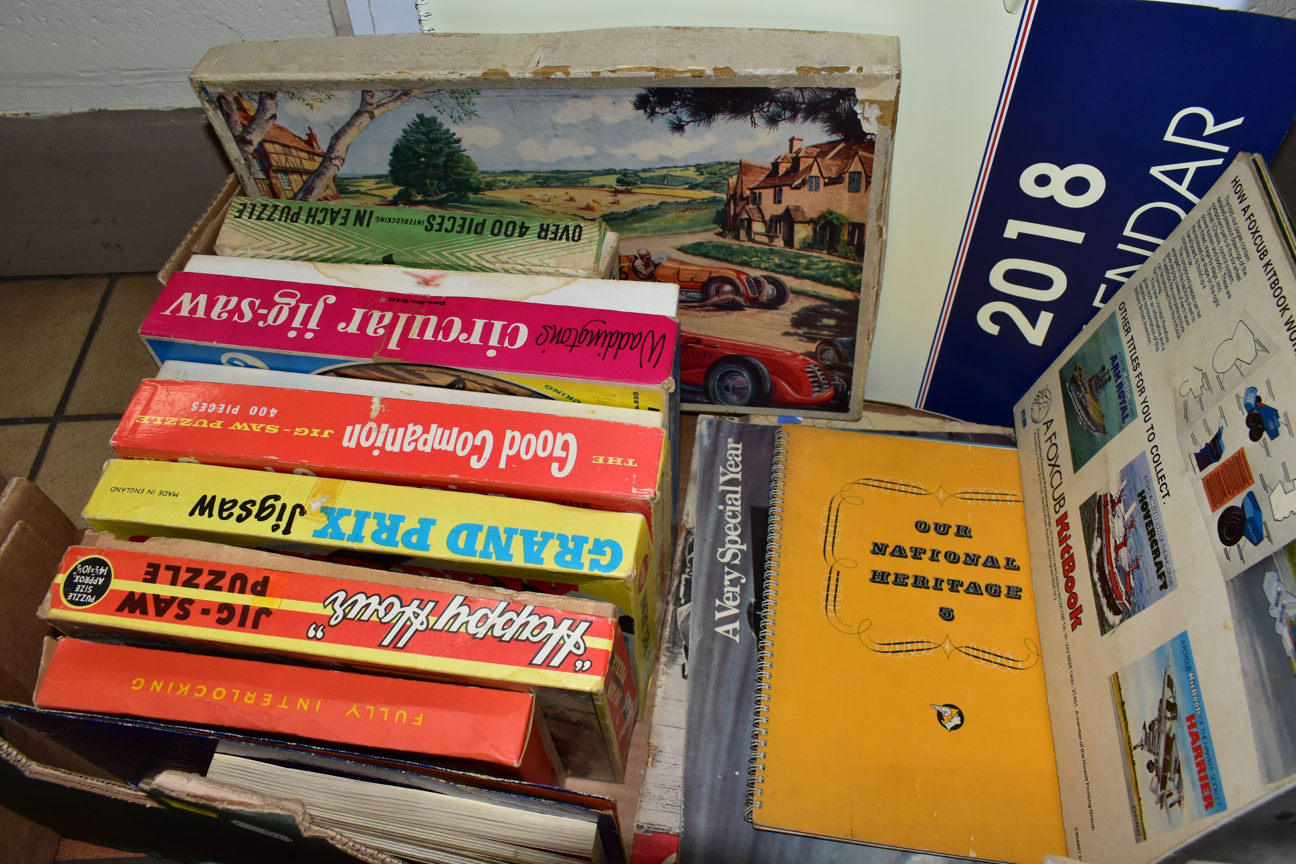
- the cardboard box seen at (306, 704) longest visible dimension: 7.7 in
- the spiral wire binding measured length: 7.3 in
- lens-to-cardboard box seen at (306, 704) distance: 16.4 in
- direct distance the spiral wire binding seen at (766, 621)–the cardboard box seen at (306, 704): 8.6 in
